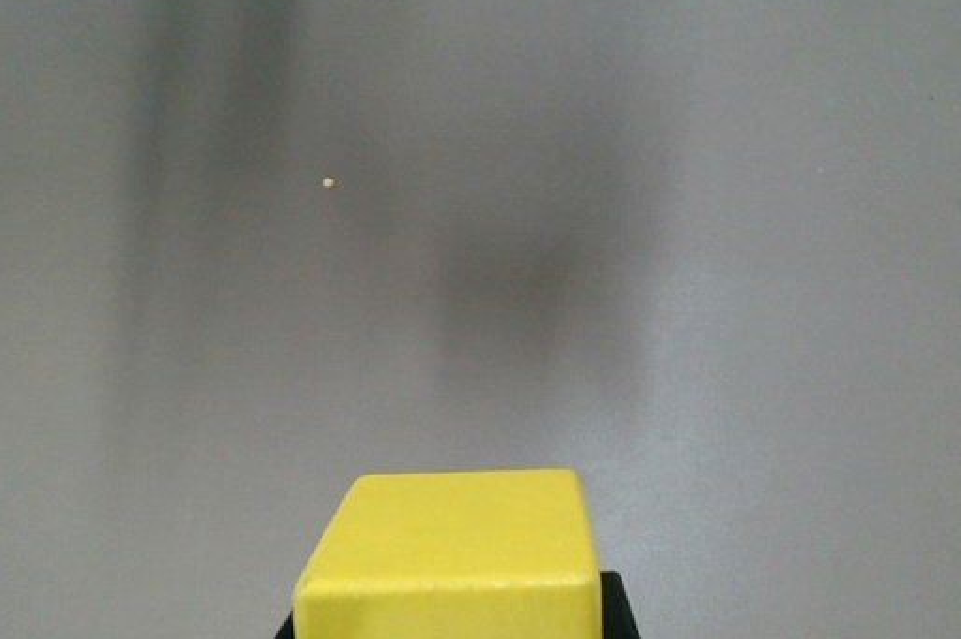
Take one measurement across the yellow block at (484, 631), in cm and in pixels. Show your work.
Physical span ≈ 4.9 cm
Opposite edges: (298, 638), (599, 628)
Apparent span = √((599 − 298)² + (638 − 628)²) = 301 px
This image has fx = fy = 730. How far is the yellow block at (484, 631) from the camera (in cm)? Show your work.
Depth = focal length × physical span / apparent span = 730 × 4.9 / 301 = 11.9 cm
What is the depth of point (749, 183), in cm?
32.6
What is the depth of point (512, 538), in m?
0.132
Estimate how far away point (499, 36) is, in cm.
33.3
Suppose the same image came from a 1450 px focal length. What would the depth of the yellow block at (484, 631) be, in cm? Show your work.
Depth = focal length × physical span / apparent span = 1450 × 4.9 / 301 = 23.6 cm
